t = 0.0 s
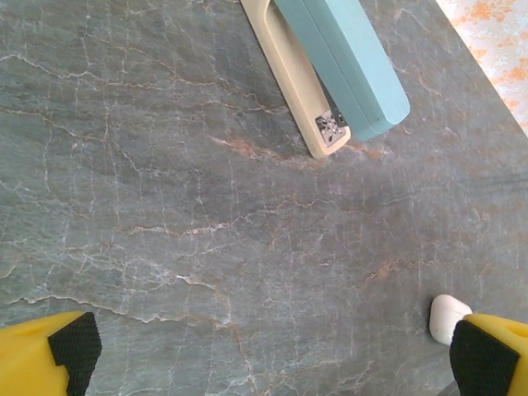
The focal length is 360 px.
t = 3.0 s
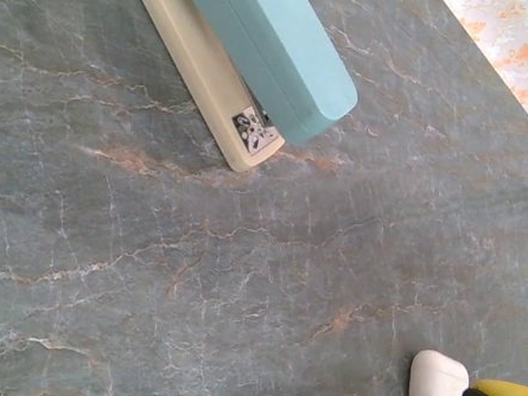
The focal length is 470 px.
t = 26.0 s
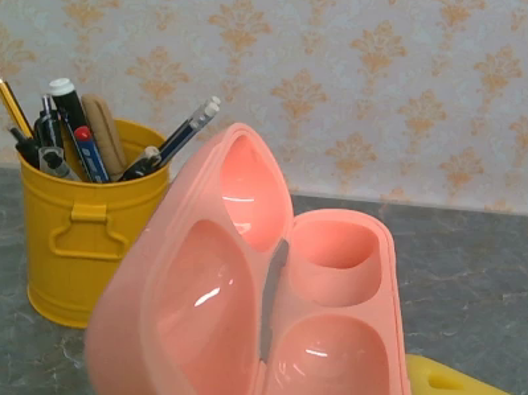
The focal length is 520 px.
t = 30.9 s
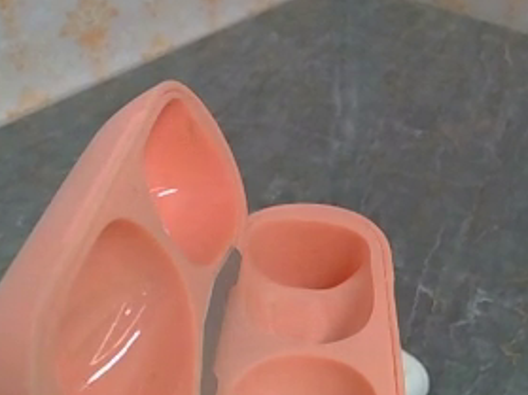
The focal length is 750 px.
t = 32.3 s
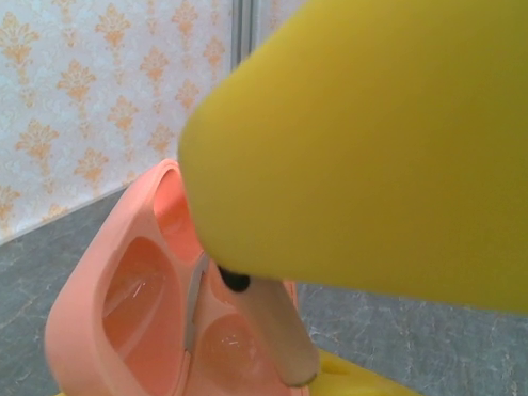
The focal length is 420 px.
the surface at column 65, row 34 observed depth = 524 millimetres
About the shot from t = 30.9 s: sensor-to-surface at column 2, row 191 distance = 501 millimetres
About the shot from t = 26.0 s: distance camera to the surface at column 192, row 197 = 72 millimetres
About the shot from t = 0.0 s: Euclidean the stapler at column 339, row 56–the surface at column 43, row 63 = 150 millimetres
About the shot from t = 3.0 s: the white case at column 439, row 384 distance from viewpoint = 322 millimetres
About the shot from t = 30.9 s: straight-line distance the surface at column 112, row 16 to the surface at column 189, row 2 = 92 millimetres
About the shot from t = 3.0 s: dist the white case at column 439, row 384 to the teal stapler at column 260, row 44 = 258 millimetres
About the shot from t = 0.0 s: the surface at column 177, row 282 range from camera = 186 millimetres
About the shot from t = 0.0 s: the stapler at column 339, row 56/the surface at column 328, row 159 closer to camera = the stapler at column 339, row 56
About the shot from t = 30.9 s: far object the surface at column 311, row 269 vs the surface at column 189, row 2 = the surface at column 189, row 2
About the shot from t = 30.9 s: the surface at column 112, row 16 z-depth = 656 millimetres
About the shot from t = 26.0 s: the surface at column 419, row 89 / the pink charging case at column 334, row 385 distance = 530 millimetres
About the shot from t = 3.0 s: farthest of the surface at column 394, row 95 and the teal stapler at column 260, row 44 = the surface at column 394, row 95
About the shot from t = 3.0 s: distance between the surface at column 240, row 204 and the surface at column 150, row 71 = 80 millimetres
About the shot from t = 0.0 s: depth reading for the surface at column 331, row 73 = 216 millimetres
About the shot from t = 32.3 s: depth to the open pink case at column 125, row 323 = 62 millimetres
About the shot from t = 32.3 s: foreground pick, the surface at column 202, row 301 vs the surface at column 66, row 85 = the surface at column 202, row 301
